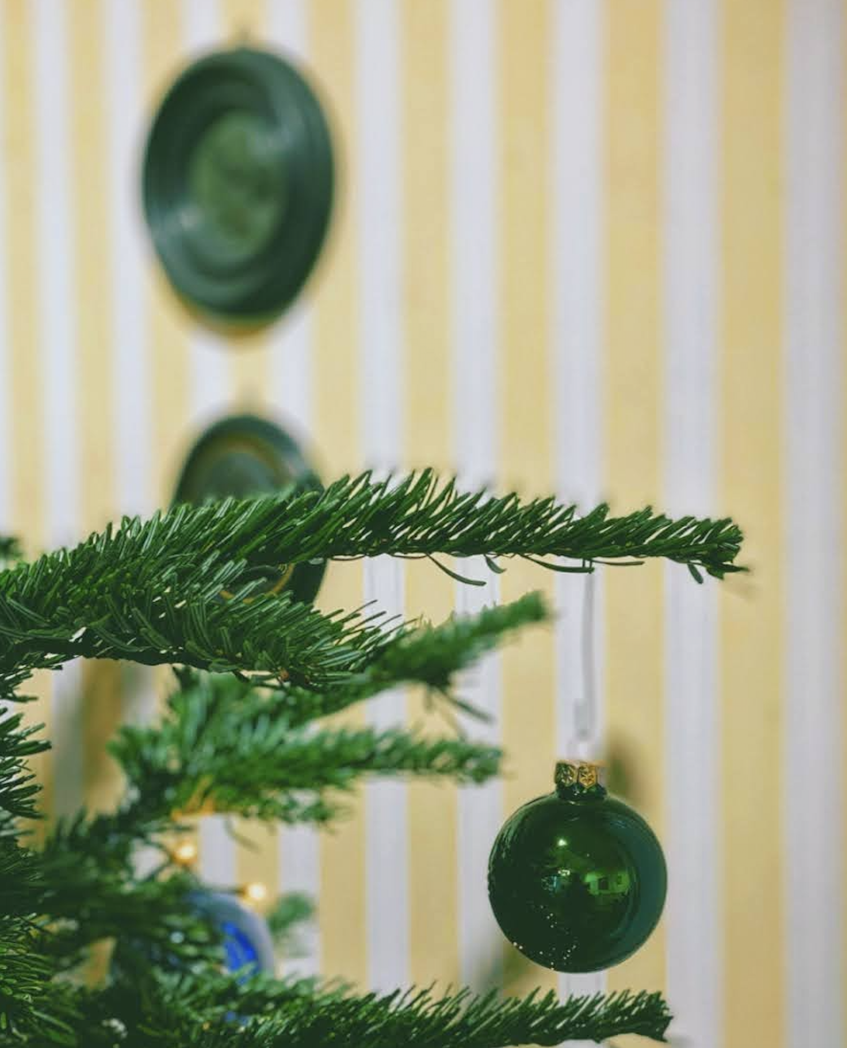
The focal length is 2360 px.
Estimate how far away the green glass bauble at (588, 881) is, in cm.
78.7
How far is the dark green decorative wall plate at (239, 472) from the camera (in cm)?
202.2
